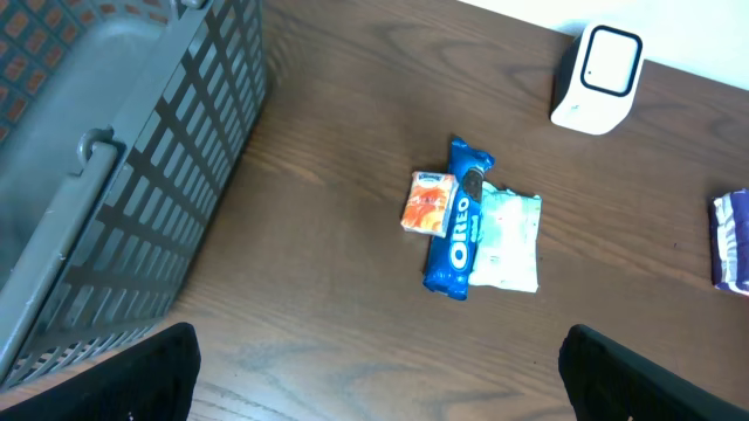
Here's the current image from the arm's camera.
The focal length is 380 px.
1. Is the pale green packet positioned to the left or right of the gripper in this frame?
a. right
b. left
a. right
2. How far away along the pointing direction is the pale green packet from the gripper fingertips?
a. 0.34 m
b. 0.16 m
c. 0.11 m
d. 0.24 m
a. 0.34 m
